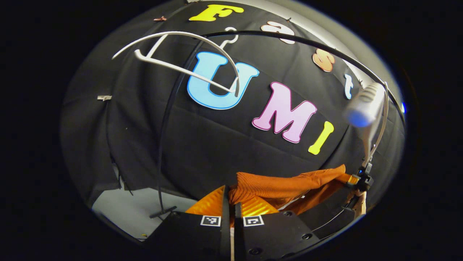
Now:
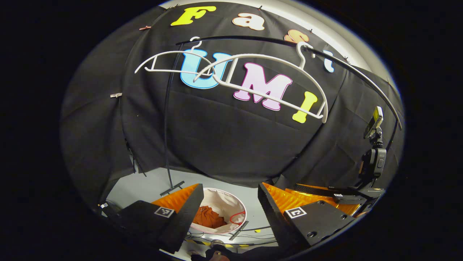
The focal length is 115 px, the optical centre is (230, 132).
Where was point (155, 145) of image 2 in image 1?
[143, 164]
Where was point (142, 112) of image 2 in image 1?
[132, 128]
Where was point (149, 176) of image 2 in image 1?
[136, 195]
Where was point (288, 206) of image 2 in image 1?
on the gripper
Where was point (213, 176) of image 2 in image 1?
hidden
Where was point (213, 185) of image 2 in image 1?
hidden
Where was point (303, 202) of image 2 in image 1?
on the gripper
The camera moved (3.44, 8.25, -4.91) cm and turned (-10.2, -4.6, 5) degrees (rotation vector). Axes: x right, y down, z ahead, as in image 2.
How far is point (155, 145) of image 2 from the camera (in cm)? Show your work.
Same point in image 1: (143, 164)
Lens distortion: too large to triangulate
Depth ≈ 74.1 cm
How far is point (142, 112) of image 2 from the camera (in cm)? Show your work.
Same point in image 1: (132, 128)
Lens distortion: too large to triangulate
Depth ≈ 61.1 cm
